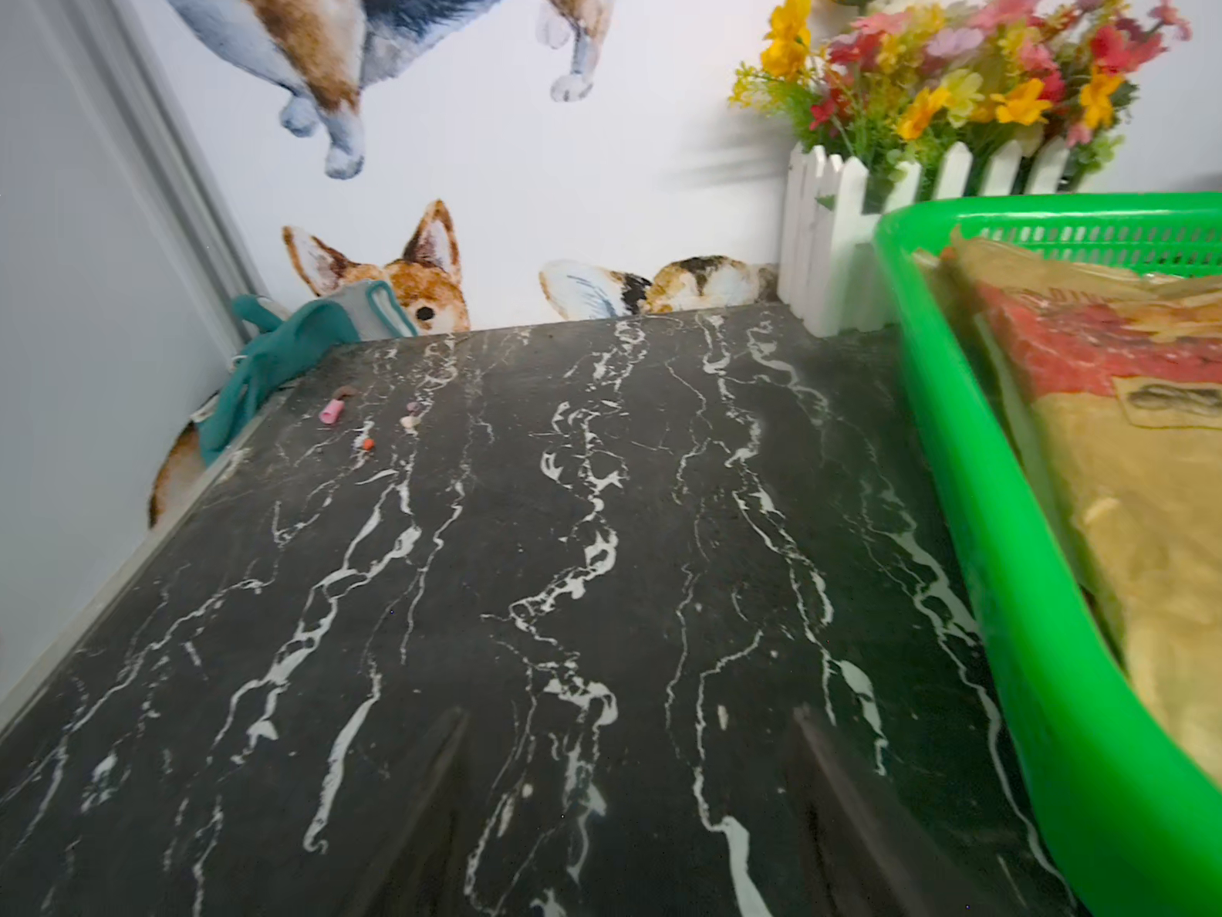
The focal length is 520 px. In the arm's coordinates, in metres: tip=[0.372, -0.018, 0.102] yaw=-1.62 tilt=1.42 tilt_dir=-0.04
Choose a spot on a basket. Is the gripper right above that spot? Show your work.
Basket: at (1156, 844)
Where the gripper would land: (654, 915)
Error right in the image ~ 0.085 m
Error up in the image ~ -0.015 m, ignoring height (the point only appears above the landing spot because of the viewpoint)
Image right, in the arm's axes = (cos(yaw), sin(yaw)) = (cos(-1.62), sin(-1.62)) = (-0.049, -0.999)
Image up, in the arm's axes = (-sin(yaw), cos(yaw)) = (0.999, -0.049)
Move = error right * image right + error up * image up = 0.085 * (-0.049, -0.999) + (-0.015) * (0.999, -0.049) = (-0.019, -0.084) m
Goal = tip + move = (0.372, -0.018) + (-0.019, -0.084) = (0.353, -0.102) m
Length of the move = sqrt((-0.019)**2 + (-0.084)**2) = 0.086 m
Lined up (within 0.02 m)? 0.086 >= 0.02, so no
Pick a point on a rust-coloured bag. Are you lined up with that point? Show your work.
Rust-coloured bag: at (1208, 394)
Where the gripper would land: (654, 915)
Error right in the image ~ 0.188 m
Error up in the image ~ 0.098 m
Image right, in the arm's axes = (cos(yaw), sin(yaw)) = (cos(-1.62), sin(-1.62)) = (-0.049, -0.999)
Image up, in the arm's axes = (-sin(yaw), cos(yaw)) = (0.999, -0.049)
Move = error right * image right + error up * image up = 0.188 * (-0.049, -0.999) + 0.098 * (0.999, -0.049) = (0.089, -0.193) m
Goal = tip + move = (0.372, -0.018) + (0.089, -0.193) = (0.461, -0.211) m
Length of the move = sqrt(0.089**2 + (-0.193)**2) = 0.213 m
Lined up (within 0.02 m)? 0.213 >= 0.02, so no
